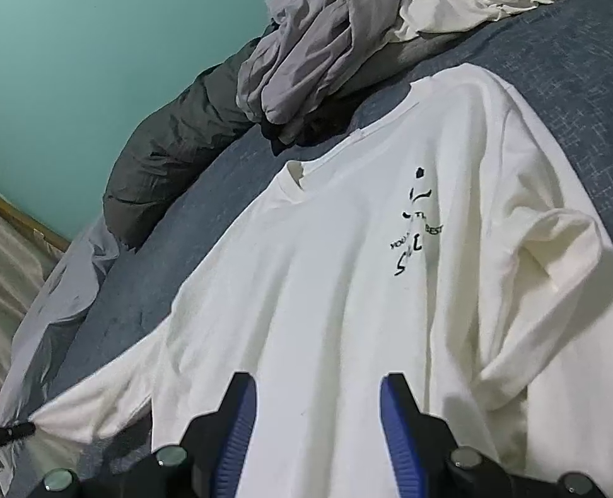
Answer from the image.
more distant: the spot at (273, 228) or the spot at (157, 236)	spot at (157, 236)
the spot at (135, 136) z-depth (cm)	99.2
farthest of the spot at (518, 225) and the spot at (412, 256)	spot at (412, 256)
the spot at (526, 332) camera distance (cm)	13.1
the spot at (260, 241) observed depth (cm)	40.1
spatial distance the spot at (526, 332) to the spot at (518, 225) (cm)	4.8
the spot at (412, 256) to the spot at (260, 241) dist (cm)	20.9
